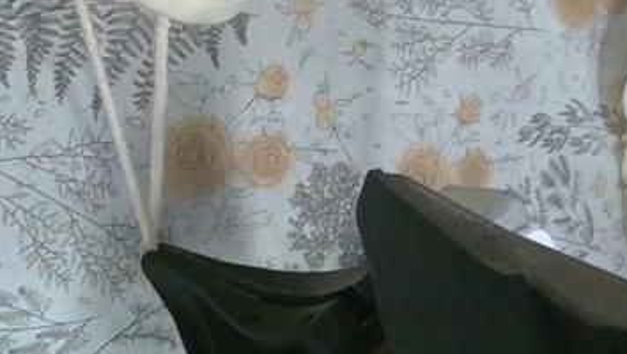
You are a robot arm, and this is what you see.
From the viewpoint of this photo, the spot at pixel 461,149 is 19in away.
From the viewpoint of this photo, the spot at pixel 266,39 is 15in away.
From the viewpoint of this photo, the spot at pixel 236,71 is 15in away.
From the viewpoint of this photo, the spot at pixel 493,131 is 19in away.
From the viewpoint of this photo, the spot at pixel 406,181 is 5in away.
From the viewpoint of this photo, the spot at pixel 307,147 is 16in away.
